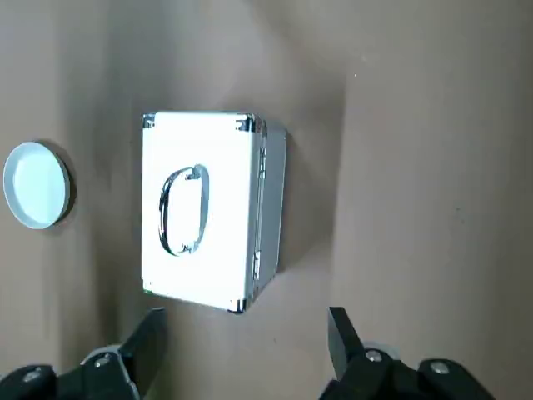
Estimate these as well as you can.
Lateral offset, tool tip to the silvery handle located at [204, 212], in cm?
left by 7.0 cm
how far forward along the gripper's pointing direction is the silvery handle located at [204, 212] relative to the finger tips
Use cm.
about 24.6 cm
